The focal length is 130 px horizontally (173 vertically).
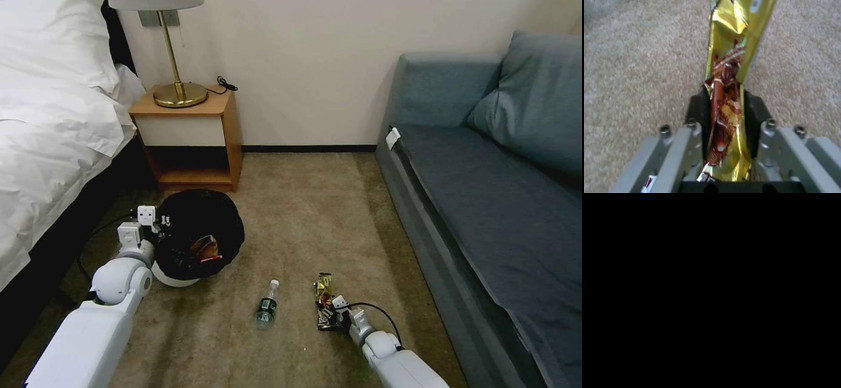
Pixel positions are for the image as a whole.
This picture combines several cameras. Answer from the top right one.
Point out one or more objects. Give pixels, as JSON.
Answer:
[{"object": "gold snack packet", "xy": [728, 80]}]

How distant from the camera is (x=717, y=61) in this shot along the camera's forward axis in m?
0.11

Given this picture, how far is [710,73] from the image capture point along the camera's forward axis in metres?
0.11

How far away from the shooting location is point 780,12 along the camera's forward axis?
0.18 meters
